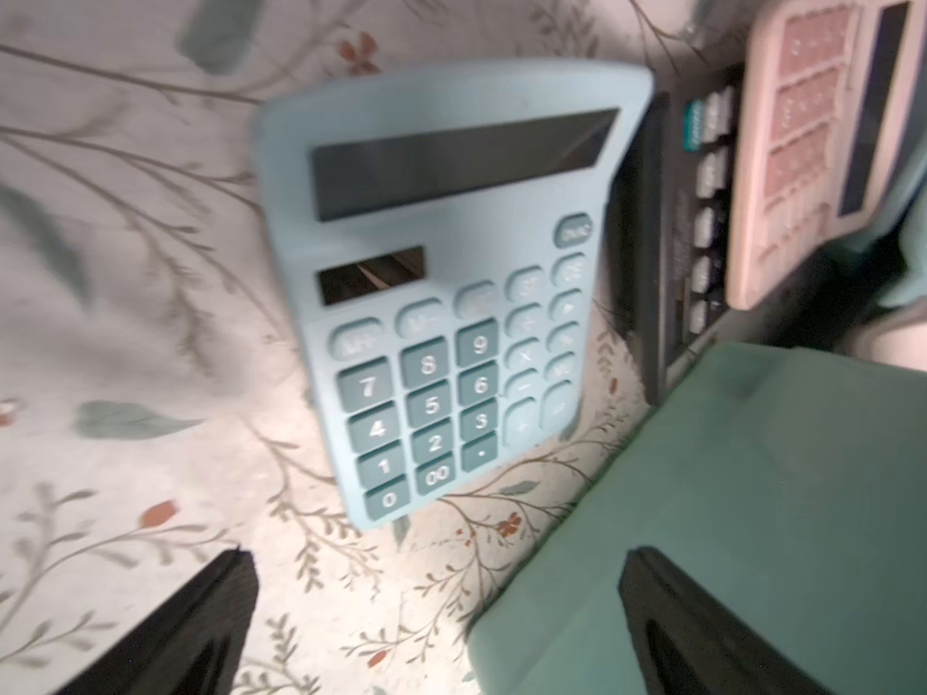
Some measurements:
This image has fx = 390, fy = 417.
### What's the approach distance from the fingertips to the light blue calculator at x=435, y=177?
I'd say 5.0 cm.

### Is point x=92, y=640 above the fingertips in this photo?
No.

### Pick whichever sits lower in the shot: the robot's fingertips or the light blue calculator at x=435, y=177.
In the shot, the robot's fingertips appear lower than the light blue calculator at x=435, y=177.

